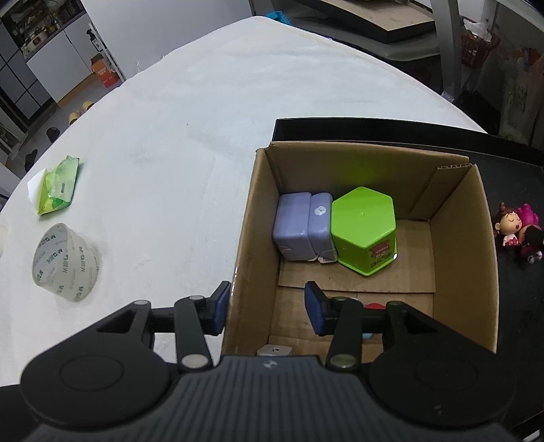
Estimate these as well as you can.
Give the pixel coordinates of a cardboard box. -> x=456, y=238
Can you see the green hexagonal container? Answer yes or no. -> Yes.
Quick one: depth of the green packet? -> Roughly 0.312 m.
